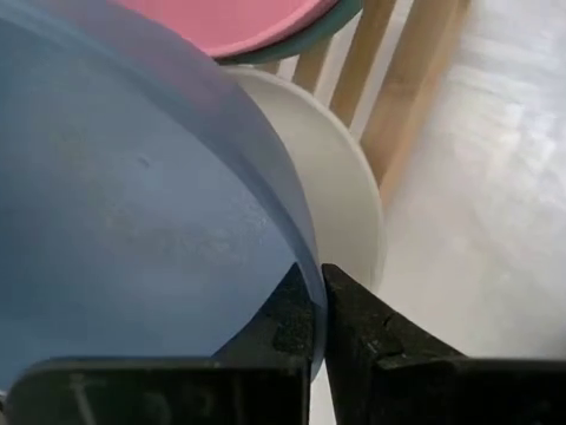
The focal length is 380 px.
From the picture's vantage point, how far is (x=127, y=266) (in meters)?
0.15

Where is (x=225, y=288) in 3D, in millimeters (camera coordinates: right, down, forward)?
(-21, 27, 138)

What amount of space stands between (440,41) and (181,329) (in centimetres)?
19.4

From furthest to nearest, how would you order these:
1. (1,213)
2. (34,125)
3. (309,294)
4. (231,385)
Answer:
(1,213), (34,125), (309,294), (231,385)

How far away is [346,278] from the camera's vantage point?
9.3 cm

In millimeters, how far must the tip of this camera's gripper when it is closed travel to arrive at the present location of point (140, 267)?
78

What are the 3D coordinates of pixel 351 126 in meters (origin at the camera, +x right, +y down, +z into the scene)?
(0.041, -0.051, 0.228)

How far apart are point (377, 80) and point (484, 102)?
0.608 feet

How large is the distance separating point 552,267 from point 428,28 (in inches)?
11.03

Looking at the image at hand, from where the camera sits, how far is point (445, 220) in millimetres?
387

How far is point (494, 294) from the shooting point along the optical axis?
0.39 meters

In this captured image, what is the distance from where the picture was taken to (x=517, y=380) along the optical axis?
35 millimetres

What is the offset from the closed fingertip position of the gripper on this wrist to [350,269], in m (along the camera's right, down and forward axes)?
(0.018, 0.004, 0.047)

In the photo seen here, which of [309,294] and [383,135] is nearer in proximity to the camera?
[309,294]

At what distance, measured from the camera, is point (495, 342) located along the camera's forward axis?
1.304 feet

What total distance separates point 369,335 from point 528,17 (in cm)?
37.4

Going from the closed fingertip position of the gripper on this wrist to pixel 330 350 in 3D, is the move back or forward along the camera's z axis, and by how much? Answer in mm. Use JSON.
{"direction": "back", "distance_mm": 25}

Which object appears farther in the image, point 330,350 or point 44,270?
point 44,270

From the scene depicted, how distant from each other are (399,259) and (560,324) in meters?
0.16

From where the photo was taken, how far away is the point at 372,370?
0.06 m

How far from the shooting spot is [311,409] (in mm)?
479

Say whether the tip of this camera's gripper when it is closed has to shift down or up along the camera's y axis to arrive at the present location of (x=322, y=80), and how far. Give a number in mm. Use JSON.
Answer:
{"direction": "up", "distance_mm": 98}

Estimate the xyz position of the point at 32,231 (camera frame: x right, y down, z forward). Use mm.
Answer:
(-95, 7, 144)

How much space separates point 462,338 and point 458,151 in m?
0.20

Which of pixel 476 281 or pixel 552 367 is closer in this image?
pixel 552 367

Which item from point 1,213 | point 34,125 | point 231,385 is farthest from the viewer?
point 1,213

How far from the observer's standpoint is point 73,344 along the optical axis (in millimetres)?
151
